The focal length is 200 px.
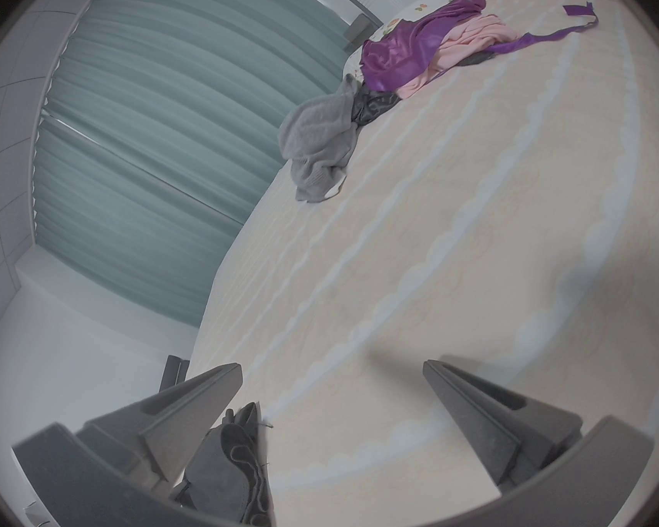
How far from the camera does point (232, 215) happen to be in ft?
4.891

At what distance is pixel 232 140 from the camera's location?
1165 mm

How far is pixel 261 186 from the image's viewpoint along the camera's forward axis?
141.3 centimetres

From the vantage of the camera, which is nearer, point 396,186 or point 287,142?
point 396,186

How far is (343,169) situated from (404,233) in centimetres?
21.5

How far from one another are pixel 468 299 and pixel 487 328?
0.020m

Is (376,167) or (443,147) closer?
(443,147)

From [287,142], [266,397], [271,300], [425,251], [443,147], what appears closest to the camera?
[425,251]

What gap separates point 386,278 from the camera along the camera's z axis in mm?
148

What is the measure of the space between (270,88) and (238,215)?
3.156 ft

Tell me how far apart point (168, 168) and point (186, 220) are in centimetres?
43.8

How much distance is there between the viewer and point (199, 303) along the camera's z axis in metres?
1.936

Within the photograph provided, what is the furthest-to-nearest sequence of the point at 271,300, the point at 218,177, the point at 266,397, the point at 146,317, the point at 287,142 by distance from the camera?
1. the point at 146,317
2. the point at 218,177
3. the point at 287,142
4. the point at 271,300
5. the point at 266,397

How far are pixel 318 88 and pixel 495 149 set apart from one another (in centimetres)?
146.9

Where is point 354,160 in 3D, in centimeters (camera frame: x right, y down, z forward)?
(4.0, -16.7, 30.2)

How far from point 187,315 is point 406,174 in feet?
8.628

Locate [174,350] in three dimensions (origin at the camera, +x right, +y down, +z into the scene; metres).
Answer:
(-1.760, 0.977, 1.799)

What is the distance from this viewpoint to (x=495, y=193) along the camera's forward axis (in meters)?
0.103

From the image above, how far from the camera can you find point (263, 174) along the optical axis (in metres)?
1.359

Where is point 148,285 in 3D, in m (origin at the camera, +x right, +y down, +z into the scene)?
(-1.922, 0.220, 1.663)

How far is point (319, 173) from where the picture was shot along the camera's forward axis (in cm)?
27.3

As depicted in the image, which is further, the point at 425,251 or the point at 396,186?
the point at 396,186

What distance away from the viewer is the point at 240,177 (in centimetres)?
133.2
